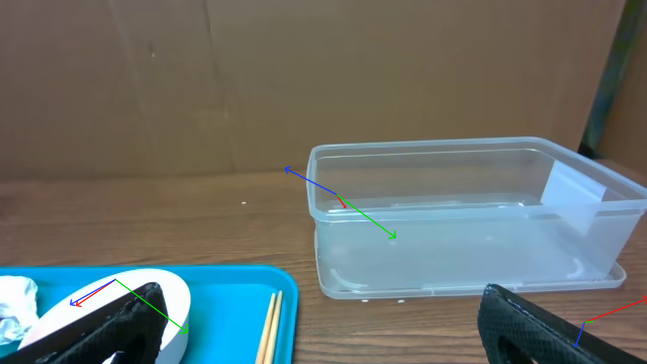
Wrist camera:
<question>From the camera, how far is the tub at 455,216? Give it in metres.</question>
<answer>0.281 meters.</answer>
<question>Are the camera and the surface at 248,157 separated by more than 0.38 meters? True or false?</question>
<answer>True.</answer>
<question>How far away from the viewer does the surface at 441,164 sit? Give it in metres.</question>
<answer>0.450 meters.</answer>
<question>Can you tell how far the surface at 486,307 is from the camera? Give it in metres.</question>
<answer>0.091 meters.</answer>
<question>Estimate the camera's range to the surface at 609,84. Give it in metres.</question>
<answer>0.585 meters.</answer>
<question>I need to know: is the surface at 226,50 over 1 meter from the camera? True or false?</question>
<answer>False.</answer>
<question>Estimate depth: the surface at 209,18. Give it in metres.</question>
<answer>0.517 meters.</answer>
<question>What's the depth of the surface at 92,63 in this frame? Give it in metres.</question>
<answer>0.544 meters.</answer>
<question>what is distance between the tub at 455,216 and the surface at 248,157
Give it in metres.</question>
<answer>0.438 meters.</answer>
